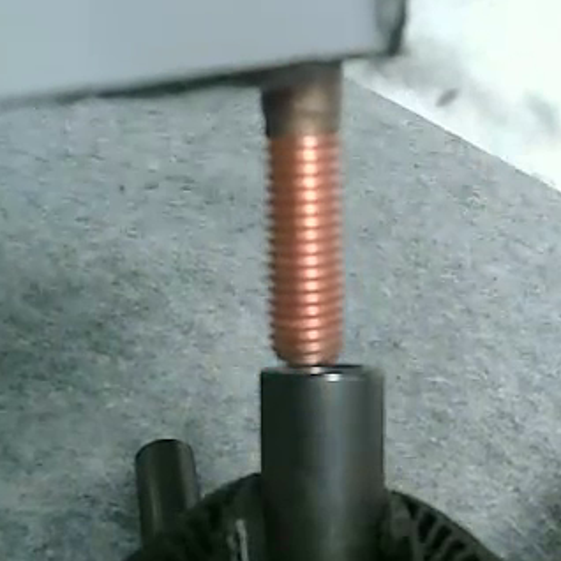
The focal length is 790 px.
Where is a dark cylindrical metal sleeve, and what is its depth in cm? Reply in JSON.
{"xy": [320, 433], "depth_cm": 10.5}
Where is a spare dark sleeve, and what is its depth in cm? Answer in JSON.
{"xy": [164, 482], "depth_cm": 22.9}
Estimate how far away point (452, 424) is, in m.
0.30
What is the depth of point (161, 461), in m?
0.23
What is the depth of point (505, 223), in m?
0.42
